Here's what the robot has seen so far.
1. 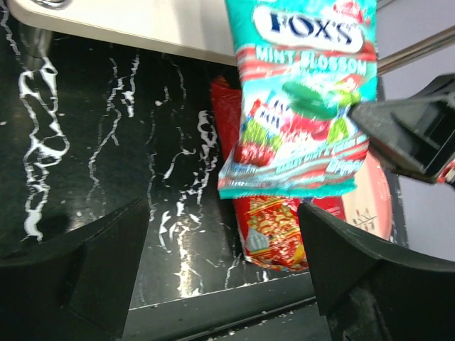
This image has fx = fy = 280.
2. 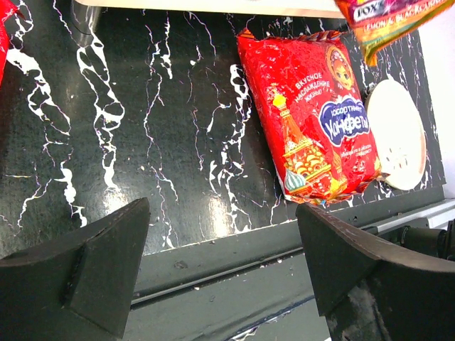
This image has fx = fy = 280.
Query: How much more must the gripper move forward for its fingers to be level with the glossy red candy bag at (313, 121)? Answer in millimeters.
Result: Approx. 184 mm.
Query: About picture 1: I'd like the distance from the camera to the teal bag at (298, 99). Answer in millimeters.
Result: Approx. 201 mm.
